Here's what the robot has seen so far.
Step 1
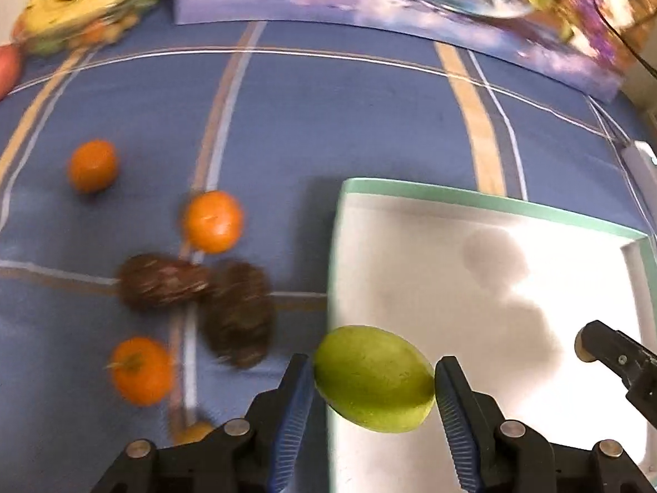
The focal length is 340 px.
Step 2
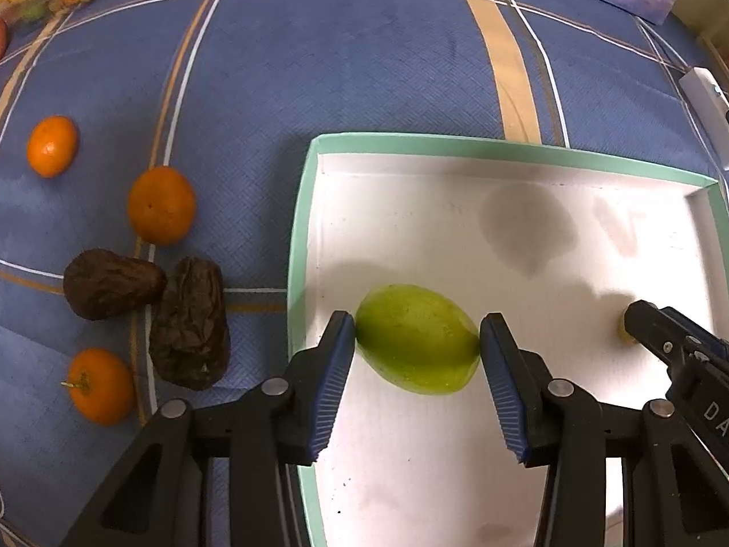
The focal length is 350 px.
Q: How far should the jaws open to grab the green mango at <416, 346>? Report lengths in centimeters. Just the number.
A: 4.7
